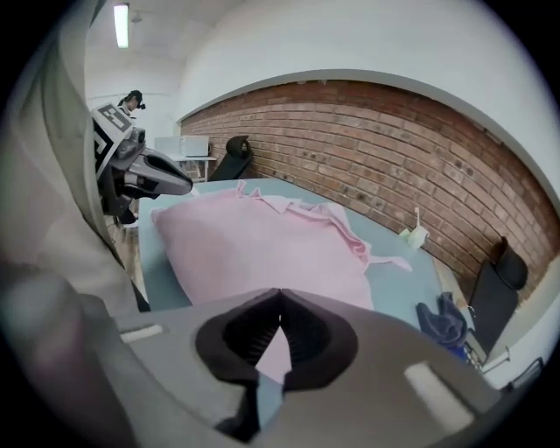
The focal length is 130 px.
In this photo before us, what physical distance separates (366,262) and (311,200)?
1.392 ft

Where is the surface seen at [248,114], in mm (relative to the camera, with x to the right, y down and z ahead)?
(-281, -952, 942)

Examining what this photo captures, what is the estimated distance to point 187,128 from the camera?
79.14 inches

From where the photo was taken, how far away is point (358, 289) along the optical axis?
207mm

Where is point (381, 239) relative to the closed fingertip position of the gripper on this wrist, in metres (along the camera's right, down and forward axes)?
(0.400, 0.011, 0.332)

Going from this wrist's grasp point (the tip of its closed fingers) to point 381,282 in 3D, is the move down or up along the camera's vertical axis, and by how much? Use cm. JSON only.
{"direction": "down", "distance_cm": 8.4}

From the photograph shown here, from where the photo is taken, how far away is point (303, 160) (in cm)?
77.2

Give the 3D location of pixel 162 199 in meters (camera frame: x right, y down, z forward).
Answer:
(-0.439, -0.089, 0.386)

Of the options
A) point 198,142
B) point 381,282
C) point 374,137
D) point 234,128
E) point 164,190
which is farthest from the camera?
point 198,142

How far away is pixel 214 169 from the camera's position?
1.512 metres

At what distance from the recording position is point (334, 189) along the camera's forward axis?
70.0cm

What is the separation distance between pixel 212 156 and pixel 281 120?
116.1 cm

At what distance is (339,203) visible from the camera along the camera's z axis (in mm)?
702

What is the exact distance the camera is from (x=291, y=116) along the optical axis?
2.388 feet

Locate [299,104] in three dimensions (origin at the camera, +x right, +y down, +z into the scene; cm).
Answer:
(11.8, -75.4, 66.7)

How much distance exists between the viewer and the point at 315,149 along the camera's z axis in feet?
2.307

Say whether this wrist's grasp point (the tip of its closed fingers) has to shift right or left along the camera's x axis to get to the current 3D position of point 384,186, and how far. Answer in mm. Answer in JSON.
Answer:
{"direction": "right", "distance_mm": 510}

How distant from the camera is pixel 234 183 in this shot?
63.1cm

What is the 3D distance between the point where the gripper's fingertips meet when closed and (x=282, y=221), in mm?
235

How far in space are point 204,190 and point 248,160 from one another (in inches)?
17.36

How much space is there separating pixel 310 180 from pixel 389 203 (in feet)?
1.511

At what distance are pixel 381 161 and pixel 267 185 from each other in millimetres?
604

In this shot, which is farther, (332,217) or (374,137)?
(374,137)

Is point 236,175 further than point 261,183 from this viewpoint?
Yes

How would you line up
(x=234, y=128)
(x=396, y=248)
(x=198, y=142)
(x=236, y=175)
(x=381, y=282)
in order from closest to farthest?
1. (x=381, y=282)
2. (x=396, y=248)
3. (x=236, y=175)
4. (x=234, y=128)
5. (x=198, y=142)

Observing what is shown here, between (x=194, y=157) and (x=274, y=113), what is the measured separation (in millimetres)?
1078

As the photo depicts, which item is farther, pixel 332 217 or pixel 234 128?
pixel 234 128
